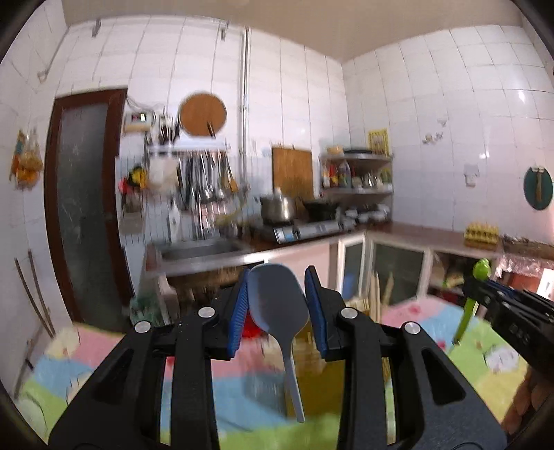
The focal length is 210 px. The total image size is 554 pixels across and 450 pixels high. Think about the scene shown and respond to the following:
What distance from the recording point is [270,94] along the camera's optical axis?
65.77 inches

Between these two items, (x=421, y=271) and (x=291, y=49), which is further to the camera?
(x=291, y=49)

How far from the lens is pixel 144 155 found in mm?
1195

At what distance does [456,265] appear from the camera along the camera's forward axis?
1.197m

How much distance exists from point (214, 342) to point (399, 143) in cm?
225.1

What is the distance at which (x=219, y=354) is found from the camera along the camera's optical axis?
0.206ft

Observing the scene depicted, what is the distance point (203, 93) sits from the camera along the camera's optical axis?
1339 millimetres

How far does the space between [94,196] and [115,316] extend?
35.48 inches

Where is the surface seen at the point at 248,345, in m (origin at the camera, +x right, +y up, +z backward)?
(-0.061, -0.262, -0.391)

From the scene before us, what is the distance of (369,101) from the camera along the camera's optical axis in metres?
1.949

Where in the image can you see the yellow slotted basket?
(306, 342)

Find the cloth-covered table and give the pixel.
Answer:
(480, 349)

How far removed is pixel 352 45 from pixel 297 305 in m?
2.693

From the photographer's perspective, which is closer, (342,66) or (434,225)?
(434,225)

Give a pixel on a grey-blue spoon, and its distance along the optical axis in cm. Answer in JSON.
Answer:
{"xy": [280, 312], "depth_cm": 10.0}

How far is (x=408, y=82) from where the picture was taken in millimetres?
1499

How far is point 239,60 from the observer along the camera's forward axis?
57.51 inches

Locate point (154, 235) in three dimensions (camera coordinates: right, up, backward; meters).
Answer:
(-0.846, -0.102, -1.301)

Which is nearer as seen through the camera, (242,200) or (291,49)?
(242,200)

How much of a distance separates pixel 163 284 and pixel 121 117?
3.790ft
